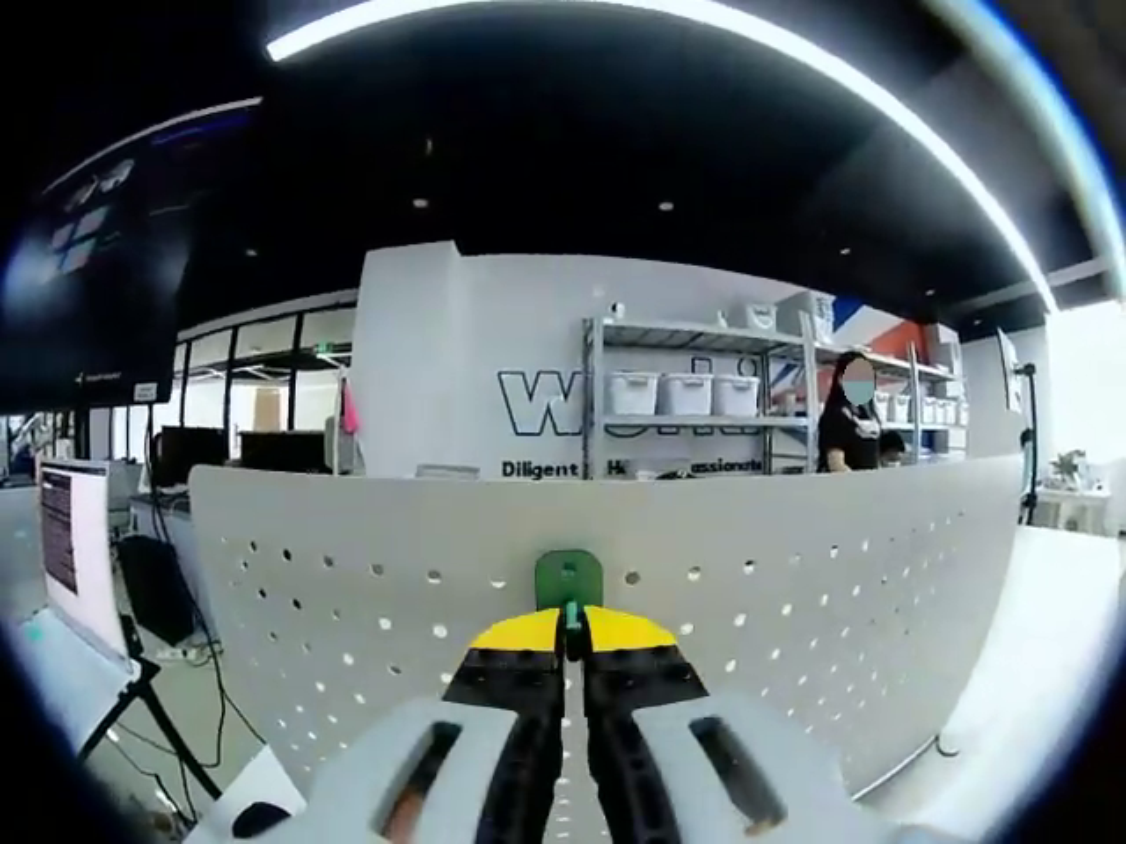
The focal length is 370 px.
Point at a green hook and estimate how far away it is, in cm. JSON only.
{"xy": [569, 577], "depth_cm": 12.6}
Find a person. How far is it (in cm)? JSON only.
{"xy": [859, 421], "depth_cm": 129.5}
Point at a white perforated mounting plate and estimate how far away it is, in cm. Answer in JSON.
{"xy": [775, 581], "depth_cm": 13.8}
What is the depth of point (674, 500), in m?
0.14
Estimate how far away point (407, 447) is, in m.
2.46
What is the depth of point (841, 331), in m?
2.88
